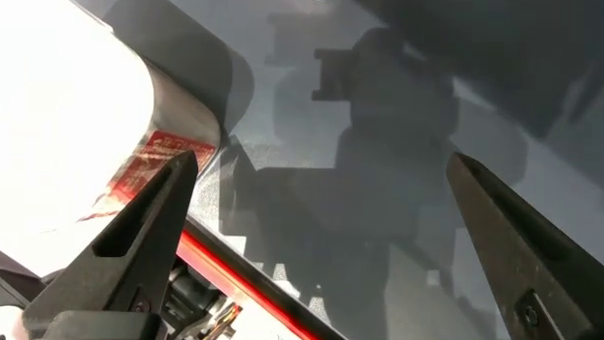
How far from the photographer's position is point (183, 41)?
0.563 feet

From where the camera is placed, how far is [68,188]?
9.8 cm

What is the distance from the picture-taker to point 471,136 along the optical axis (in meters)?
0.16

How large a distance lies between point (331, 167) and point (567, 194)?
0.376 ft

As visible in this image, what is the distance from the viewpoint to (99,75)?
9.5cm

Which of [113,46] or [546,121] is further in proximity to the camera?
[546,121]

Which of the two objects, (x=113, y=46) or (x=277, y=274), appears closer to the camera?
(x=113, y=46)

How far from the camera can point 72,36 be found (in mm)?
96

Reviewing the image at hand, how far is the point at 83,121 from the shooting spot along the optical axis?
0.10m

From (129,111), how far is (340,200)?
105 mm

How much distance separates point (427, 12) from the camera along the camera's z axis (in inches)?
6.45

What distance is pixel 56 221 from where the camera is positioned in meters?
0.10

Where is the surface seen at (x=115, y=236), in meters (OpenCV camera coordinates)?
(-0.048, 0.017, 0.082)

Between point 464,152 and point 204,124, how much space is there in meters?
0.12

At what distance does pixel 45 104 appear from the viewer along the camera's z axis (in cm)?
9.8

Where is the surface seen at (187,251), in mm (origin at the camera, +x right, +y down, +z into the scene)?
(-61, 44, 172)

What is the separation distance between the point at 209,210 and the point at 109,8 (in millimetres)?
123

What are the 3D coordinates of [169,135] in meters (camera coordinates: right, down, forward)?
(-0.044, -0.012, 0.108)

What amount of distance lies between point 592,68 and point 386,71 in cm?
9.9
